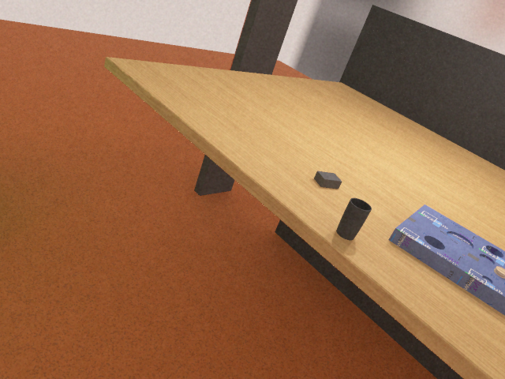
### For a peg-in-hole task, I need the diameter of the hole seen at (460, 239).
0.054 metres

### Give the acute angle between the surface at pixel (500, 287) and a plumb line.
90 degrees

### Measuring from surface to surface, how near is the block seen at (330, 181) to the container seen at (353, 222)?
0.143 metres

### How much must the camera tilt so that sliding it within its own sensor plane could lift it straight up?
27 degrees

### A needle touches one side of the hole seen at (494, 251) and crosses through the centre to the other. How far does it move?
0.035 metres

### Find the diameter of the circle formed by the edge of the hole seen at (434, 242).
0.039 metres

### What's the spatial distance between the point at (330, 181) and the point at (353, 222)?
0.186 metres

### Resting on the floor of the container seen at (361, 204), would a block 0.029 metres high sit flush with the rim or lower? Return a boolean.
true

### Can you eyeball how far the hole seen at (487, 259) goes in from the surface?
0.004 metres

